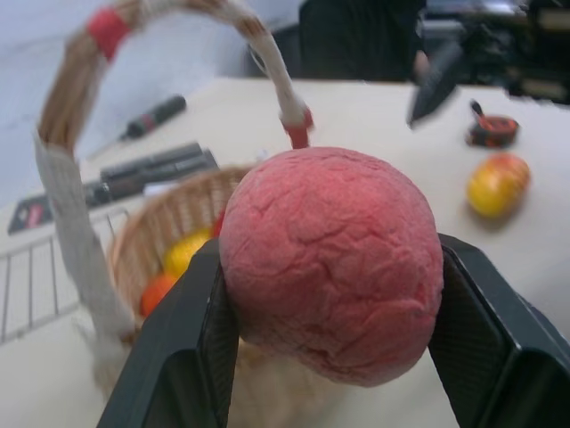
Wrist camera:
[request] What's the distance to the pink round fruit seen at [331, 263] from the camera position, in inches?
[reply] 2.5
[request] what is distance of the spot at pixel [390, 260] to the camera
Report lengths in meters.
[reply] 0.064
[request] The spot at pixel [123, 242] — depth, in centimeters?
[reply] 27.2
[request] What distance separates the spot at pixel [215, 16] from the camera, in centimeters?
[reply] 17.5
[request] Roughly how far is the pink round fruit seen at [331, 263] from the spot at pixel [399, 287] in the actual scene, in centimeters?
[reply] 1.4
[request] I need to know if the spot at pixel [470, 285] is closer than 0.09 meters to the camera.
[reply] Yes
